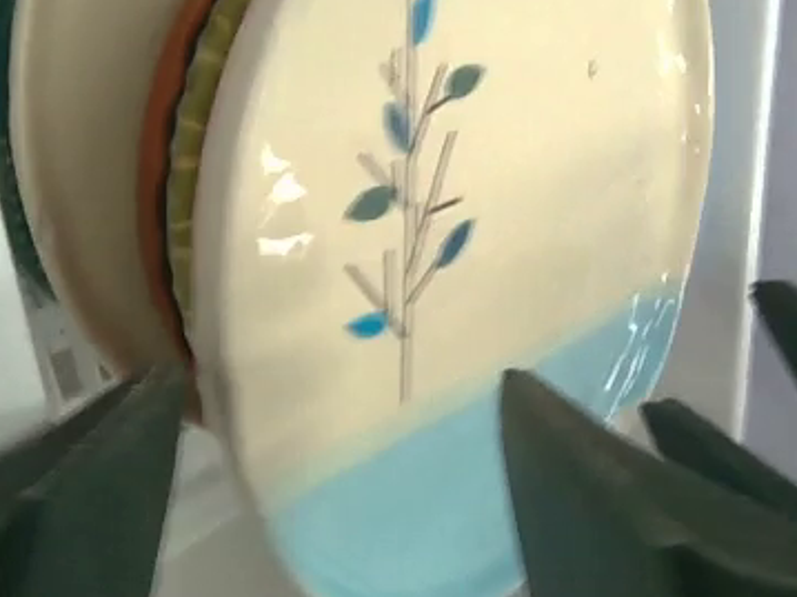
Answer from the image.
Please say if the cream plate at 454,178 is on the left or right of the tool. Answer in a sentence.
Compared with the jaws, the cream plate at 454,178 is off to the right.

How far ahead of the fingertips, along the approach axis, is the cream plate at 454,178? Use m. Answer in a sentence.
The approach-axis offset between the TCP and the cream plate at 454,178 is 0.06 m.

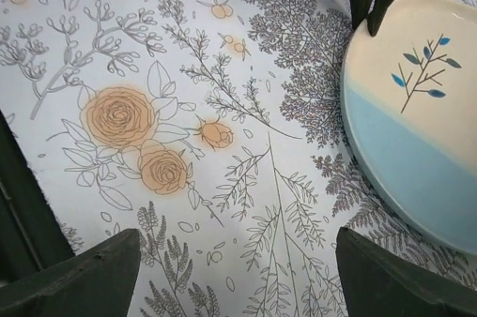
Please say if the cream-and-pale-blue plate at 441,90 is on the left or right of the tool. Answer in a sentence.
Compared with the jaws, the cream-and-pale-blue plate at 441,90 is off to the right.

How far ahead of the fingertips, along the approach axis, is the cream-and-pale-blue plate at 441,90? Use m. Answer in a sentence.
The approach-axis offset between the TCP and the cream-and-pale-blue plate at 441,90 is 0.16 m.

